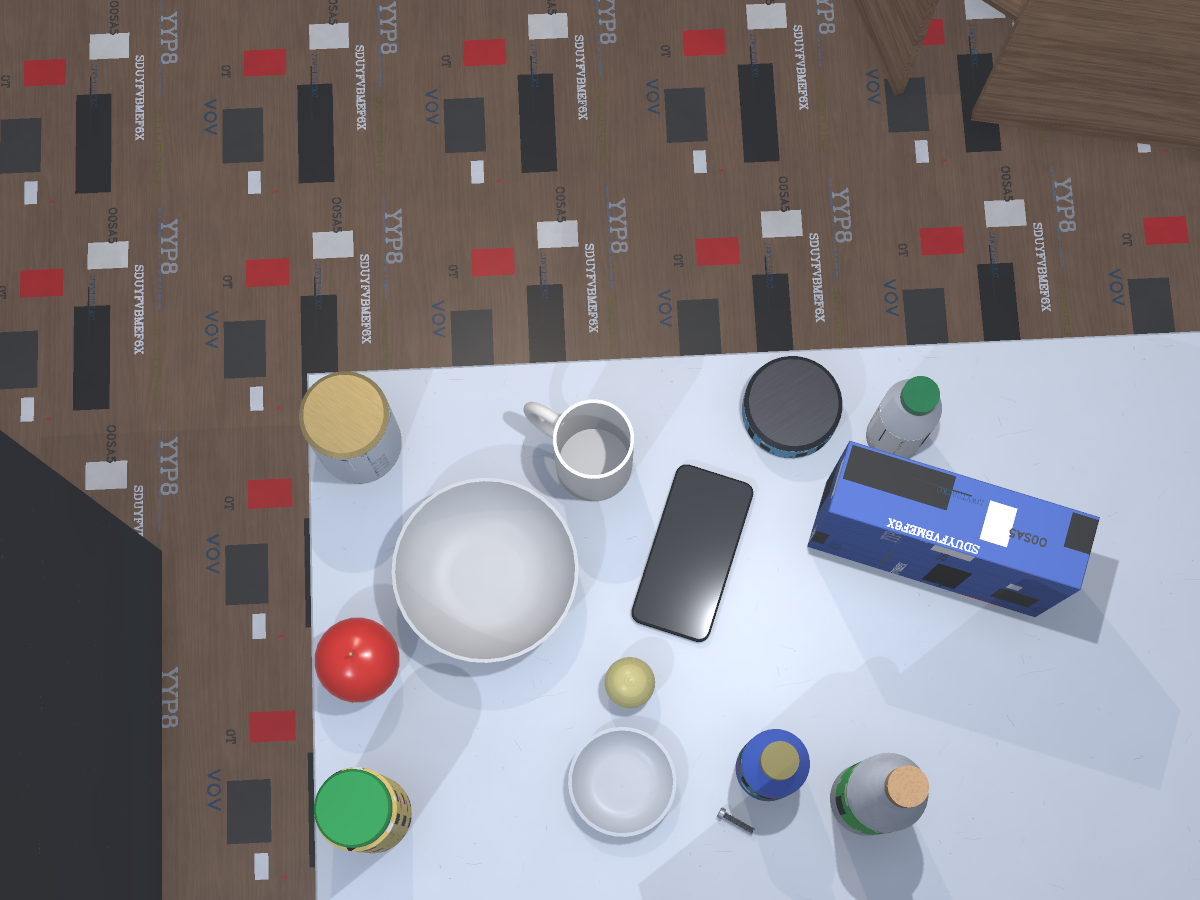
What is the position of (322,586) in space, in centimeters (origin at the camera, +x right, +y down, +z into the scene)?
(-23.9, 11.7, 165.6)

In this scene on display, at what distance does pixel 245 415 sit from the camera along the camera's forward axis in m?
2.62

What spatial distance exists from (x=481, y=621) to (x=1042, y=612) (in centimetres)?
47.4

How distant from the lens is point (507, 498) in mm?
1647

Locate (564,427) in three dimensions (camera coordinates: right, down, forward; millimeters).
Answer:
(-30, -19, 1623)

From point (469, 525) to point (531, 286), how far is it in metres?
1.04

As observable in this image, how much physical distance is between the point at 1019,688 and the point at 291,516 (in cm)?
123.3

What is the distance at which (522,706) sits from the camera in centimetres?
163.4

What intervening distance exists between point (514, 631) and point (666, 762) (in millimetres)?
169

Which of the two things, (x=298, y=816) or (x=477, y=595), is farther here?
(x=298, y=816)

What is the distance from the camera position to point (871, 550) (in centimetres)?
159.4

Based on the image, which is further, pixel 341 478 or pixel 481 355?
pixel 481 355

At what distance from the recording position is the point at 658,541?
1.66 metres

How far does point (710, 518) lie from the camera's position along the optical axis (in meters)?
1.66

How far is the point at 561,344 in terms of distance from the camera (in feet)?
8.67

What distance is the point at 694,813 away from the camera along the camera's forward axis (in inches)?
63.55

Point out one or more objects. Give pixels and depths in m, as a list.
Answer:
- box (952,531): 1.501 m
- can (792,407): 1.654 m

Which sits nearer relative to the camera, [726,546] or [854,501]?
[854,501]
